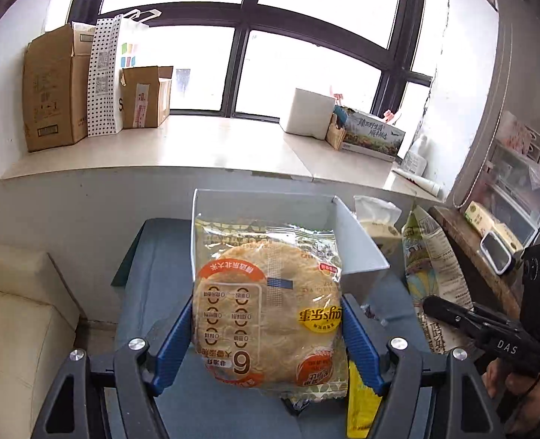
does point <391, 140> sit closer to the lens than point <399, 207> does
No
which one closer to camera, point <137, 100> or point <365, 153>? Reply in plain English.
Closer: point <137, 100>
I need to know which of point <107, 222> and point <435, 74> is farther from the camera. Reply in plain English.
point <435, 74>
how far point <399, 207> from point <160, 53>
Roughly is fine. Reply in plain English.
Roughly 106 cm in a straight line.
